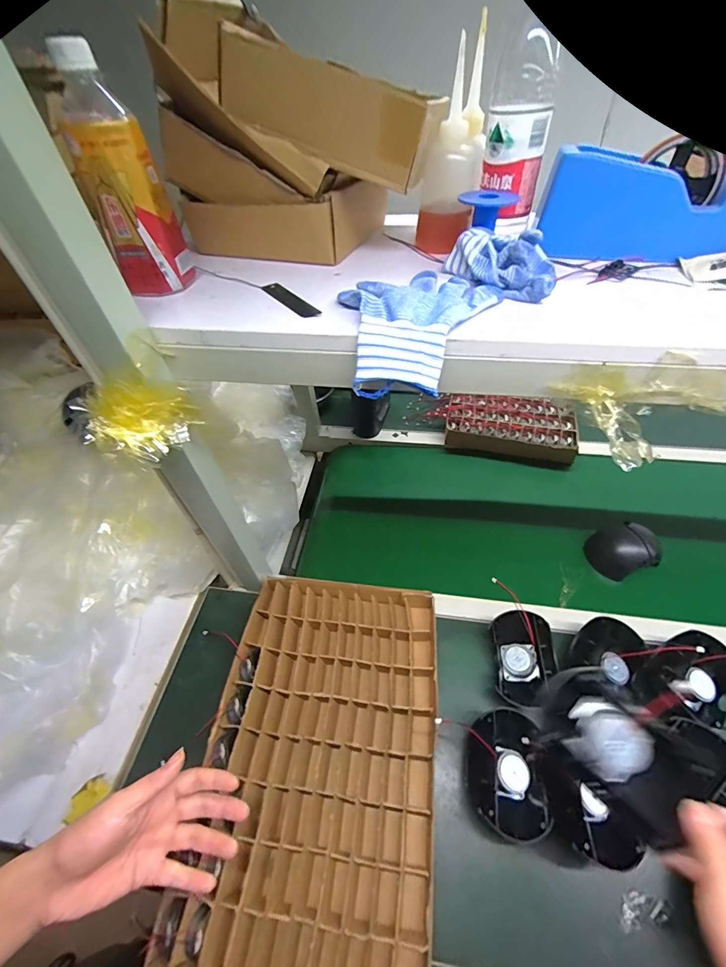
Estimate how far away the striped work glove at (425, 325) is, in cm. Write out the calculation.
Edge pixels: (336, 298), (502, 298)
True span ≈ 16.0 cm
Span in pixels = 502 - 336 = 166 px
Focal length ≈ 380 px
Depth = focal length × true span / span in pixels = 380 × 16.0 / 166 = 36.6 cm
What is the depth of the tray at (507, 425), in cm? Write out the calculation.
Edge pixels: (437, 414), (577, 425)
True span ≈ 36.0 cm
Span in pixels = √((577 - 437)² + (425 - 414)²) = 140 px
Depth = focal length × true span / span in pixels = 380 × 36.0 / 140 = 97.7 cm
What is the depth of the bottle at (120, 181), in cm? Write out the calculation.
Edge pixels: (59, 34), (167, 295)
True span ≈ 26.6 cm
Span in pixels = √((167 - 59)² + (295 - 34)²) = 282 px
Depth = focal length × true span / span in pixels = 380 × 26.6 / 282 = 35.8 cm
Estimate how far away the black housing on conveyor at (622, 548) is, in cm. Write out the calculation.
Edge pixels: (588, 563), (656, 536)
True span ≈ 13.9 cm
Span in pixels = √((656 - 588)² + (563 - 536)²) = 73 px
Depth = focal length × true span / span in pixels = 380 × 13.9 / 73 = 72.4 cm
